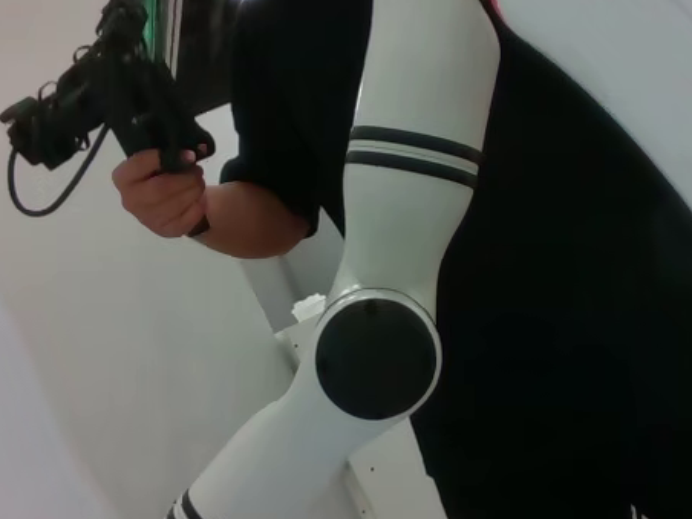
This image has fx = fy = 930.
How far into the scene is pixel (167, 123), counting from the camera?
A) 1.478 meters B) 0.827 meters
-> B)
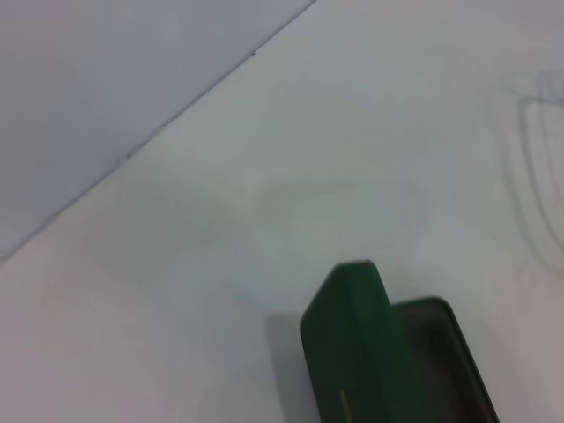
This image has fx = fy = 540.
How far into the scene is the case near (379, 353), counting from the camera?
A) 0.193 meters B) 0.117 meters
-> A)
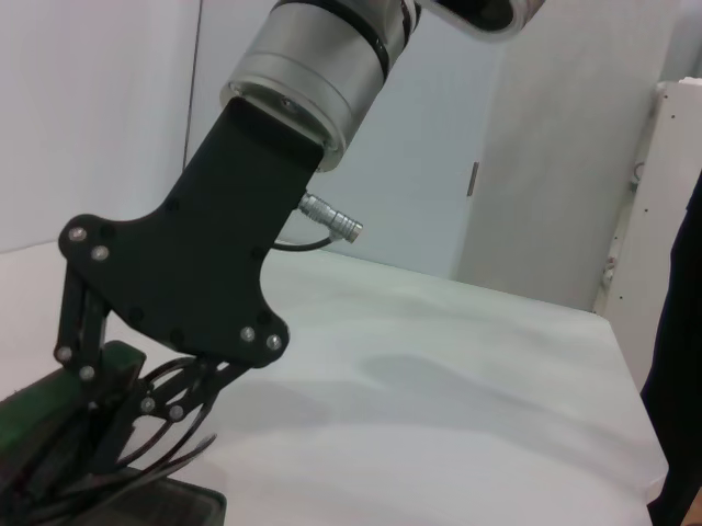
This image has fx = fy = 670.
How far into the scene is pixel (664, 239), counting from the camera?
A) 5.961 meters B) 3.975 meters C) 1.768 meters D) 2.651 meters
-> C)
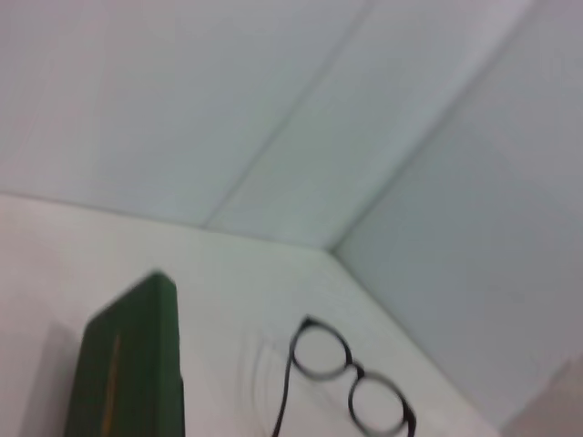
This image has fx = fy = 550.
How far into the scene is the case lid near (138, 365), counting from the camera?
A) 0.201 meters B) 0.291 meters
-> B)
